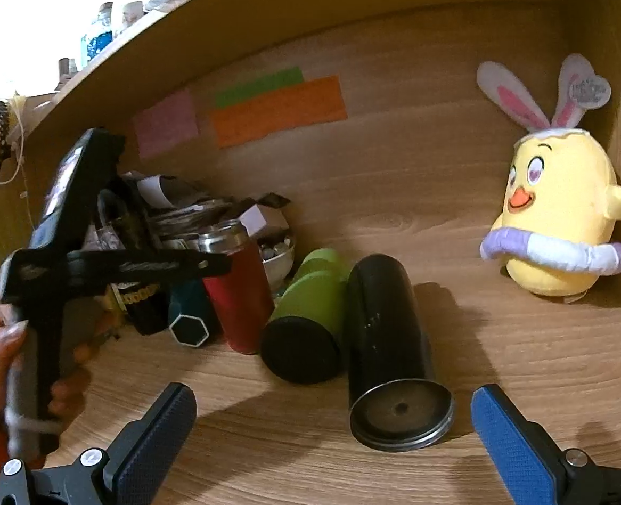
Operator: Need the closer of the black bottle located at (386, 347) and the surface at (466, 37) to the camera. Reply in plain English.
Robot: The black bottle located at (386, 347) is closer.
Operator: Between the surface at (182, 275) and the black bottle located at (386, 347), how far is it? Reply in plain English.
Robot: 5.4 in
Operator: At what distance from the camera does the surface at (182, 275) appear? Reply in plain English.
Robot: Roughly 7.9 in from the viewpoint.
Operator: Which is further off, the surface at (324, 172) or the green cup located at (309, 310)? Reply in plain English.
Robot: The more distant is the surface at (324, 172).
Operator: How far is the surface at (62, 178) from the green cup located at (309, 310)? Reply in plain English.
Robot: Just about 8.2 in.
Operator: Could you work out the distance between the surface at (466, 37) and the surface at (511, 363)? Reply in plain English.
Robot: My estimate is 15.2 in.
